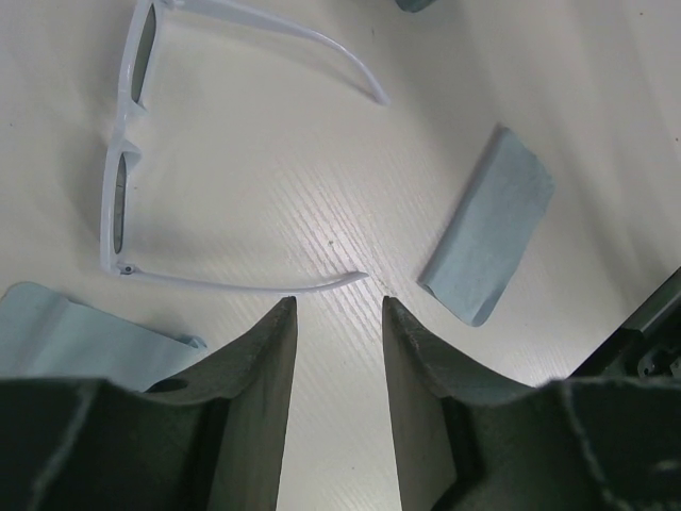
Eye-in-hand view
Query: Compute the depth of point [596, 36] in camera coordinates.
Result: 35.6 cm.
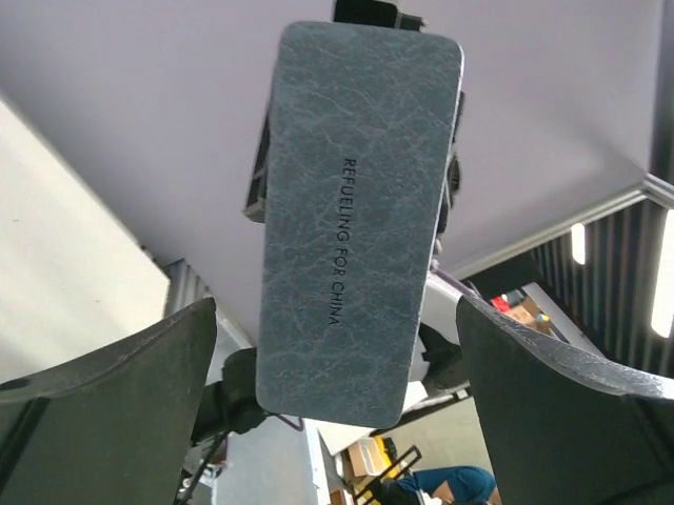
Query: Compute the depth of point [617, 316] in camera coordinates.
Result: 352.9 cm.
